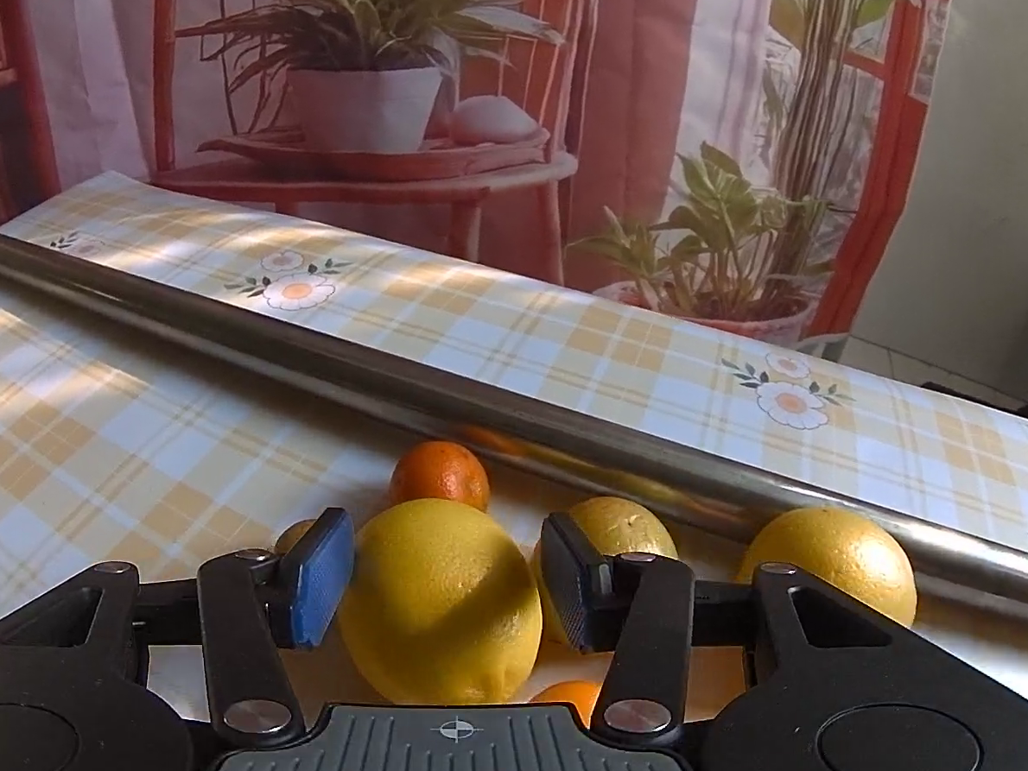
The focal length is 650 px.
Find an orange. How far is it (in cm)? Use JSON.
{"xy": [437, 468], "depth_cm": 21.3}
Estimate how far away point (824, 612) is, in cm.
7.3
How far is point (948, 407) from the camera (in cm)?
29.0
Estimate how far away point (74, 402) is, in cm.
27.5
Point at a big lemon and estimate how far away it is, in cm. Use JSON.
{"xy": [831, 542], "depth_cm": 15.7}
